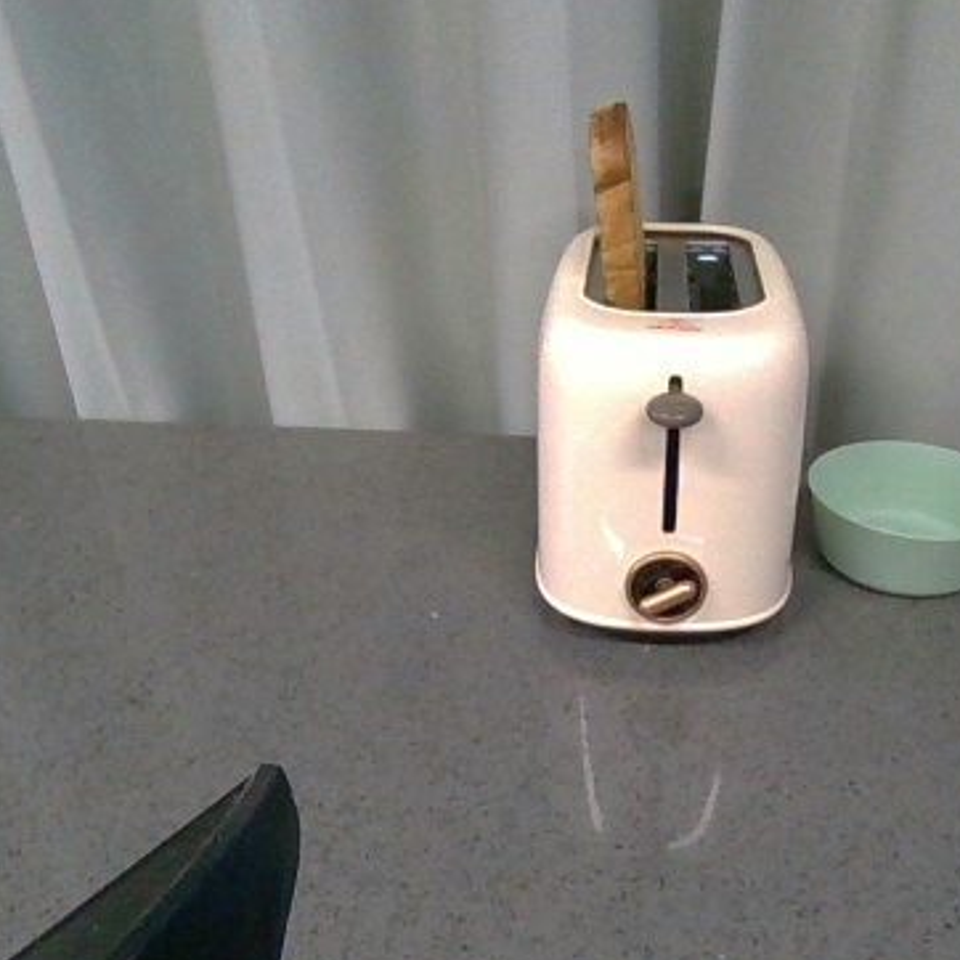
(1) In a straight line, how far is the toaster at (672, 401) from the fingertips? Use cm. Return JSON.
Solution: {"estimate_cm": 36.3}
